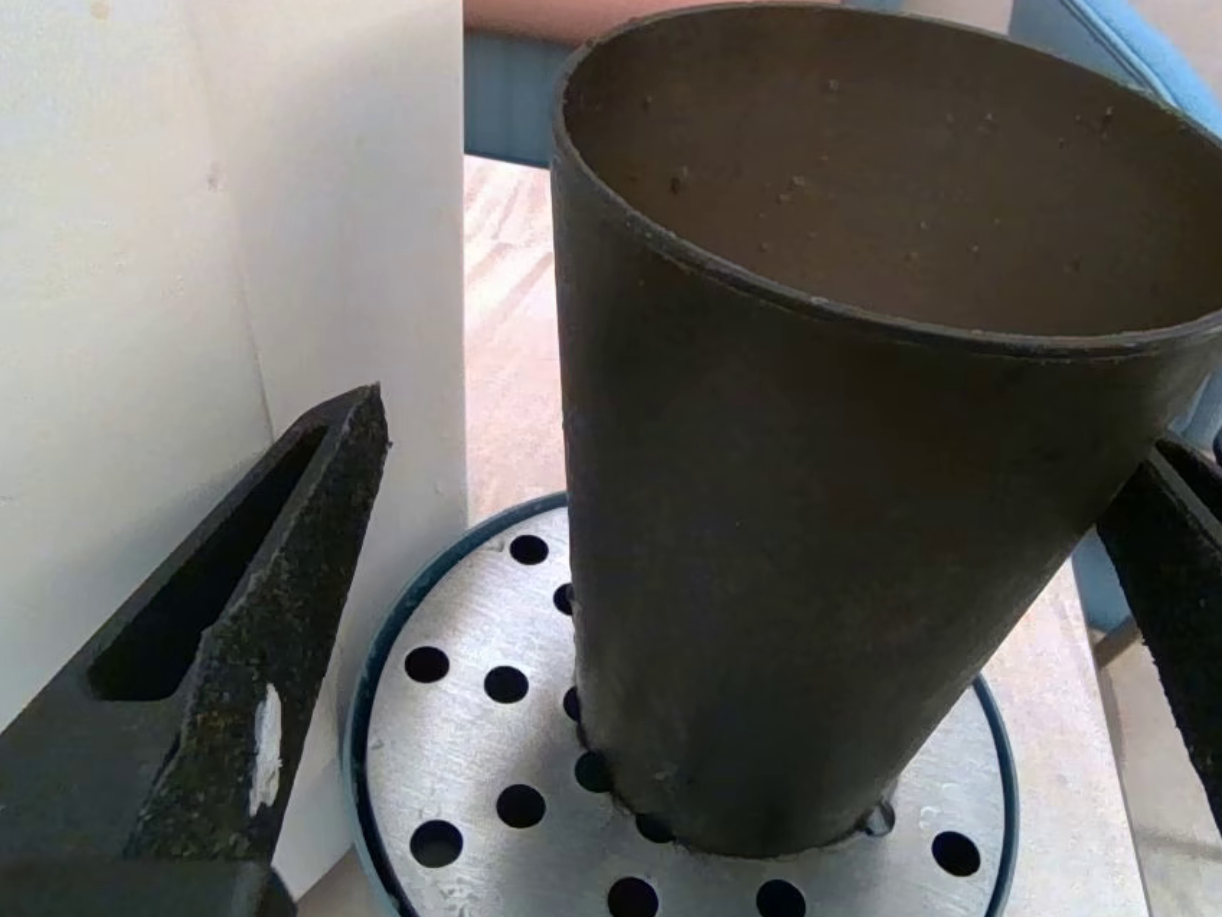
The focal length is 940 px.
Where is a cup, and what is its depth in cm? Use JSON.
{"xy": [846, 508], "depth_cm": 9.0}
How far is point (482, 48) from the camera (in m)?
1.010
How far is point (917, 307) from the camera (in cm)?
13.4
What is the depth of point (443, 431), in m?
0.188
